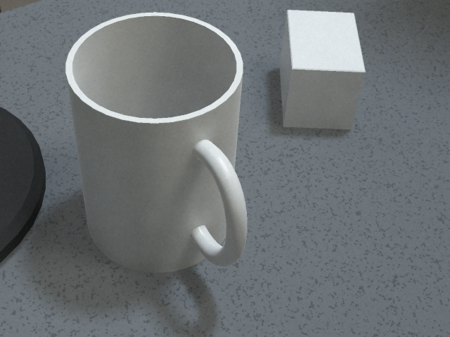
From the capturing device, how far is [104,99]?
0.388 meters

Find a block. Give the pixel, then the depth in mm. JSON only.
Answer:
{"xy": [320, 69], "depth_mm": 442}

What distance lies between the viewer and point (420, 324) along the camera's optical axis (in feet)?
1.239

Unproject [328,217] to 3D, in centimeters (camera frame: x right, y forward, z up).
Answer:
(6.1, 42.5, -2.9)

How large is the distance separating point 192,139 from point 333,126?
0.573ft

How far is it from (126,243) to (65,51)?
20.0cm

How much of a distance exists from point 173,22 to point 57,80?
159 millimetres

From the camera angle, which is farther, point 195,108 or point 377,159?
point 377,159

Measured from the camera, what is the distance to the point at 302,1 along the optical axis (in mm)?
581

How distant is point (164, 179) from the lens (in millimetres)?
338

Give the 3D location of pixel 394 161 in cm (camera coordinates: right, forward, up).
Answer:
(10.8, 46.0, 0.5)

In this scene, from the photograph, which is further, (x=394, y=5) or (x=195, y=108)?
(x=394, y=5)

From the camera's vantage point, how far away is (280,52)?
53.3 centimetres

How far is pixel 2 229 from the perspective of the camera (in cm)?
38.5

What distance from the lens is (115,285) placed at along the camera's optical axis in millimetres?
385

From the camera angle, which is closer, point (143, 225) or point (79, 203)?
point (143, 225)

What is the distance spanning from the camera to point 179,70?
1.282 ft

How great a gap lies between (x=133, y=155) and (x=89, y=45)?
67 mm
